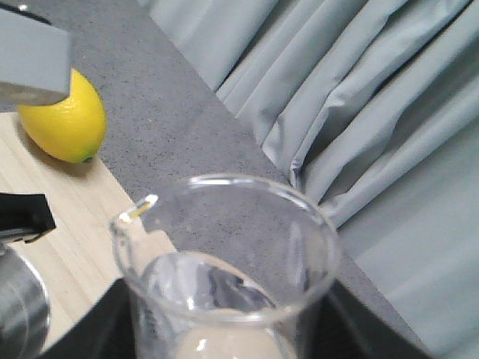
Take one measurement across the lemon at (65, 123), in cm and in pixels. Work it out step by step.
Physical size ≈ 6.2 cm
Edge pixels: (36, 144), (101, 100)
Apparent size = √((101 - 36)² + (144 - 100)²) = 78 px
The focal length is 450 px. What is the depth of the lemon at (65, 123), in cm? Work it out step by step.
Distance from the camera = focal length · physical size / apparent size = 450 · 6.2 / 78 = 35.8 cm
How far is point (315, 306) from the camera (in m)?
0.104
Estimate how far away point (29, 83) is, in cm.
13.3
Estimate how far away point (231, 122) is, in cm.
69.9
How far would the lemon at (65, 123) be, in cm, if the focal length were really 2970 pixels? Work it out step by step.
Distance from the camera = focal length · physical size / apparent size = 2970 · 6.2 / 78 = 236.1 cm
